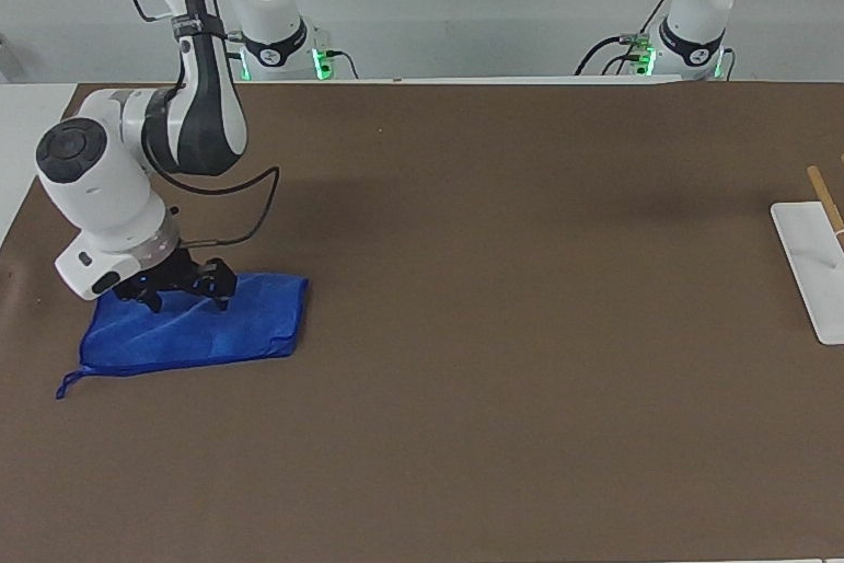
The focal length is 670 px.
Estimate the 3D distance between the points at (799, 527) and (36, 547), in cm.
90.3
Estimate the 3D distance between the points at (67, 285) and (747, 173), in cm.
99.1
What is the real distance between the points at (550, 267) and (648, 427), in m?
0.269
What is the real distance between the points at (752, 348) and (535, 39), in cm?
125.3
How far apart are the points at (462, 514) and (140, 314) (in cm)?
52.5
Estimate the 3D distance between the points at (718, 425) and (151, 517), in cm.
71.5
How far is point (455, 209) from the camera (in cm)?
107.9
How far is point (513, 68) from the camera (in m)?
2.042
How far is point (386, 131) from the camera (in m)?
1.173
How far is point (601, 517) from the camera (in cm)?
81.5
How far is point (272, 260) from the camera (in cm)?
101.8
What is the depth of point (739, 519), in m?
0.814
